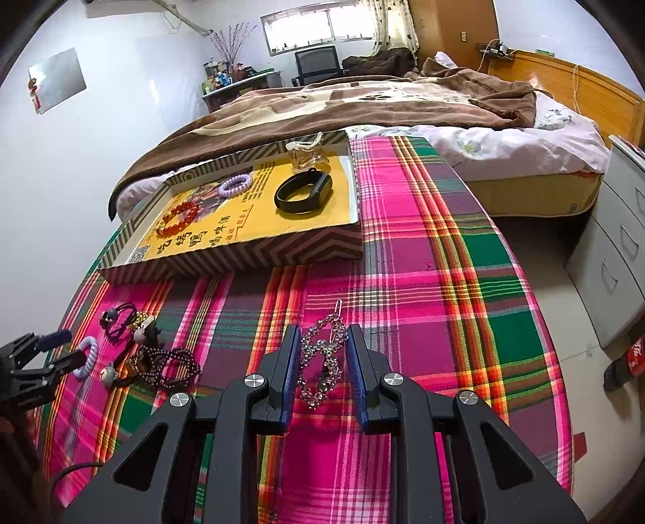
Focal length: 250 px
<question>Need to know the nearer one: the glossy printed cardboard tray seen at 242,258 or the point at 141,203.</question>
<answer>glossy printed cardboard tray seen at 242,258</answer>
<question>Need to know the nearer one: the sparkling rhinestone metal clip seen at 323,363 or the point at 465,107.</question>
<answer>sparkling rhinestone metal clip seen at 323,363</answer>
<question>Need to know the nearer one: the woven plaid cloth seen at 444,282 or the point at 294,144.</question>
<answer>woven plaid cloth seen at 444,282</answer>
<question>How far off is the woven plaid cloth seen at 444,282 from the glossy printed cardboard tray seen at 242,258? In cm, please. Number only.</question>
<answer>16</answer>
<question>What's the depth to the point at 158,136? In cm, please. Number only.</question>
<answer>142</answer>
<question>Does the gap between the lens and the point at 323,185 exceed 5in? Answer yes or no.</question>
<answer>yes</answer>
